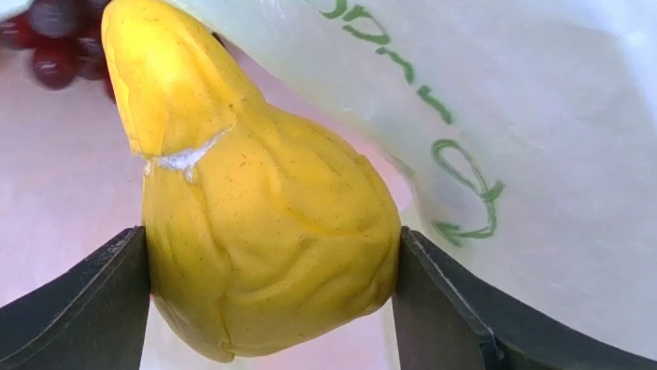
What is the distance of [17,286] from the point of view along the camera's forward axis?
307 mm

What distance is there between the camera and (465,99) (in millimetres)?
164

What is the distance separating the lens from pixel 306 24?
0.154 meters

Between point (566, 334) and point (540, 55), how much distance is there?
89mm

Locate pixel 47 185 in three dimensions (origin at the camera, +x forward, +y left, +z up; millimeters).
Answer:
(297, 145, 0)

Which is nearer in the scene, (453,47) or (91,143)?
(453,47)

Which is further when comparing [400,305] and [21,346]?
[400,305]

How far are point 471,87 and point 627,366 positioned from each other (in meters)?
0.101

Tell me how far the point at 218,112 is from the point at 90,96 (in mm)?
178

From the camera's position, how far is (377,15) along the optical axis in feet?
0.501

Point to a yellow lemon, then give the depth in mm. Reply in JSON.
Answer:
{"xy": [260, 220], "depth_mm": 135}

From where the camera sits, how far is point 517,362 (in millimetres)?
73

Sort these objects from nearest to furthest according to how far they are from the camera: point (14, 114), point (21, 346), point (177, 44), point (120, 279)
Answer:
point (21, 346), point (120, 279), point (177, 44), point (14, 114)

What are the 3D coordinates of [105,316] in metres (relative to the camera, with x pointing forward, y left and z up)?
(0.109, 0.042, -0.025)

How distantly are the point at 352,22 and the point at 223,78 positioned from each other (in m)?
0.036

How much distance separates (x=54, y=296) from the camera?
9.7cm

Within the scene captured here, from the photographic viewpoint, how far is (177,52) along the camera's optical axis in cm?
14.2

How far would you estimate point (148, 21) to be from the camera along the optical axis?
145 mm
